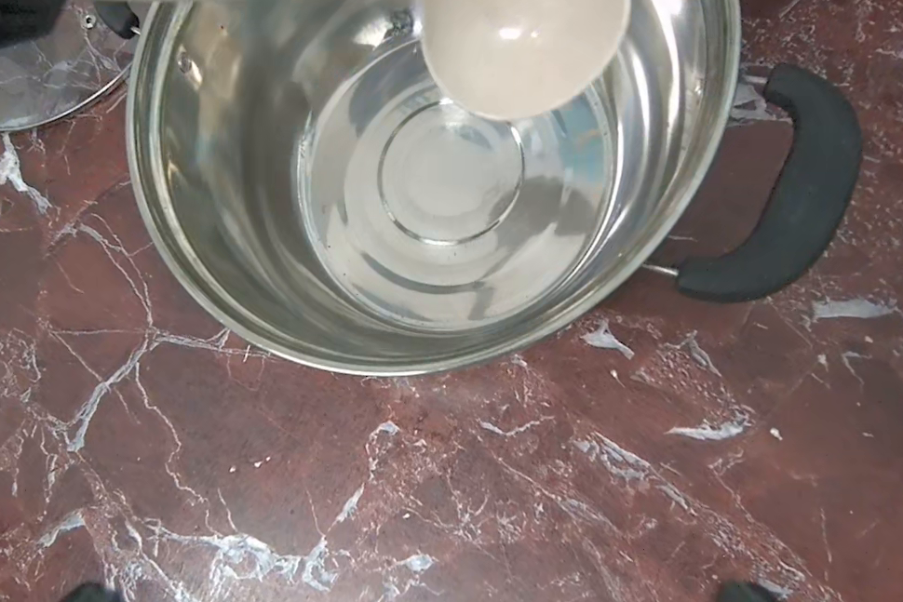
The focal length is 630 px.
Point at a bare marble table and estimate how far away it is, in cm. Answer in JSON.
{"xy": [399, 482], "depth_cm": 32.9}
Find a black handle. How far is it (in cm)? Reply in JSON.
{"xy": [788, 192], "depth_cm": 20.5}
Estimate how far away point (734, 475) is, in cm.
29.4
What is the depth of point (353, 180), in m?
0.383
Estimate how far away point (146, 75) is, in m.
0.296
